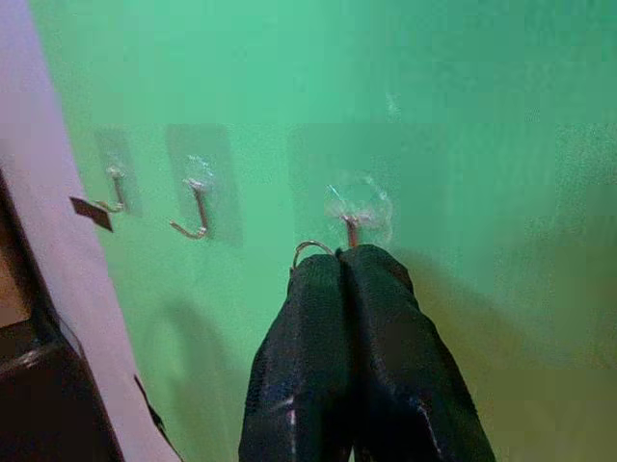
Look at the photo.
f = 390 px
From the camera's point of view, is the point at (135,363) more than 20 cm away?
yes
What depth does the camera see the point at (336,38) at? Answer in a sentence.
The z-distance from the camera to the point at (336,38) is 10.2 cm.
Figure out whether the point at (371,366) or the point at (446,249) is nearer the camera. Answer in a sentence.
Between the point at (446,249) and the point at (371,366), the lens is nearest to the point at (371,366).
What distance separates the point at (591,213) from the camera? Answer in a sentence.
The camera sees the point at (591,213) at a depth of 7.5 cm.
The point at (539,77) further away than the point at (174,226)?
no
Say how far the point at (539,77) is from the point at (591,213). Answer in a sentence.
The segment joining the point at (539,77) and the point at (591,213) has a length of 2.8 cm.
